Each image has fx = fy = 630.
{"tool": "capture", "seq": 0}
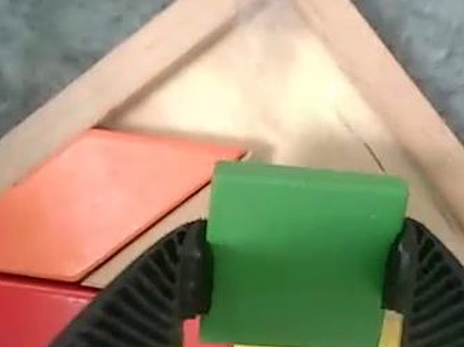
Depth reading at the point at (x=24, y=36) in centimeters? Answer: 17.8 centimeters
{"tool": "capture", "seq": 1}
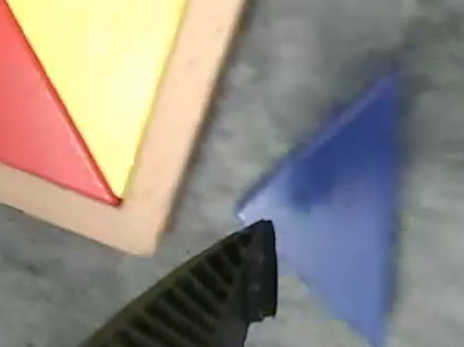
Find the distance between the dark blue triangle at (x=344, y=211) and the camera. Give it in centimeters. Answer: 15.1 centimeters
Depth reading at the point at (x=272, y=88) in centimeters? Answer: 14.9 centimeters
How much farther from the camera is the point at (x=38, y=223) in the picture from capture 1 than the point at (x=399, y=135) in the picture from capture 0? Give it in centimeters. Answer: 2.5 centimeters
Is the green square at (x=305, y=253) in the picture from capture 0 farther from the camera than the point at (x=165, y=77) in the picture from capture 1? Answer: no
